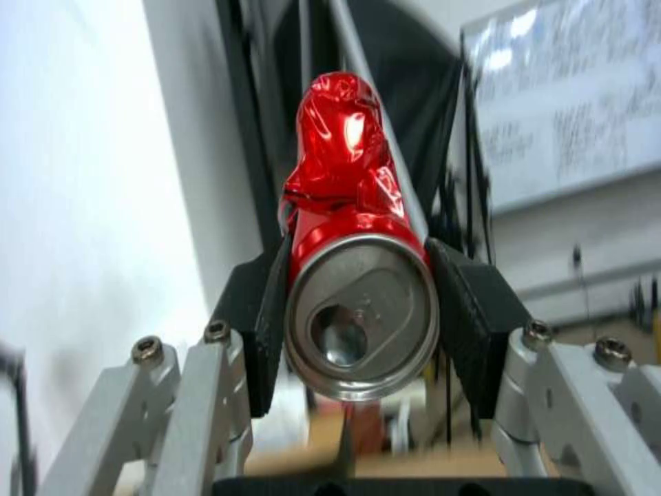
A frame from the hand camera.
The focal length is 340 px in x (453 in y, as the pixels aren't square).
- Which one is farther, camera-wise: the spot at (344,346) or the spot at (68,351)?
- The spot at (68,351).
- Tell me how much more distant the spot at (184,199) is than the spot at (368,384). No need to be exact.
- 42 centimeters.
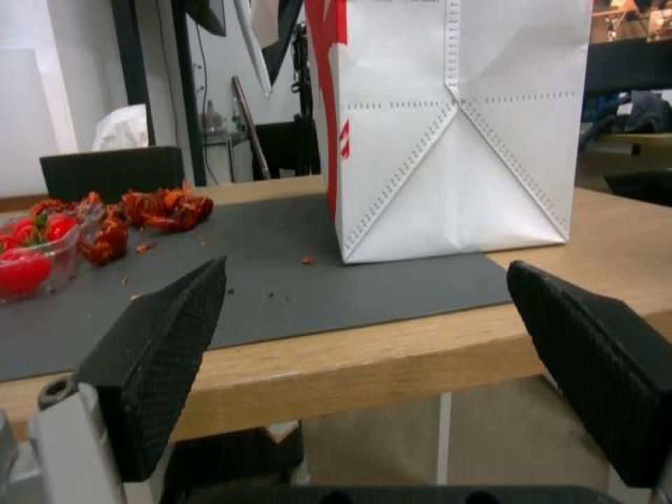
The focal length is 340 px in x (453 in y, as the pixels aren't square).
- Which one is farther, camera-wise: the spot at (334,236) or the spot at (24,97)?
- The spot at (24,97).
- Tell me how much more distant the spot at (585,461) is than the spot at (142,150). No need to be exact.
- 41 centimeters.
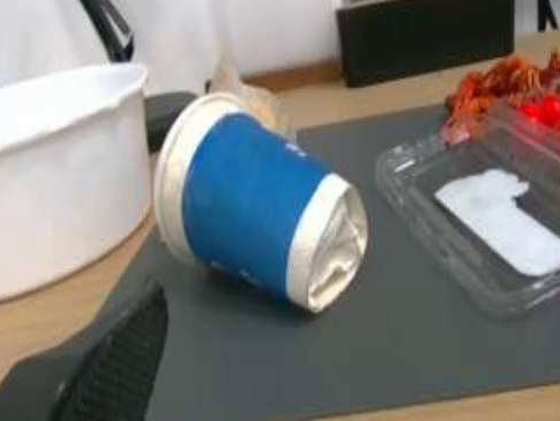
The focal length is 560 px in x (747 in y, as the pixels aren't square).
- Which one is farther, camera-wise: the spot at (380,349) or the spot at (39,388)?
- The spot at (380,349).
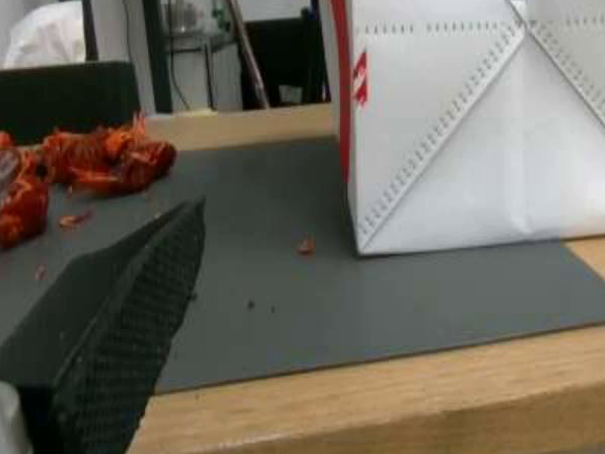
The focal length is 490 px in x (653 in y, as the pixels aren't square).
- Which one is farther, camera-wise: the spot at (188,101) or the spot at (593,157)?
- The spot at (188,101).
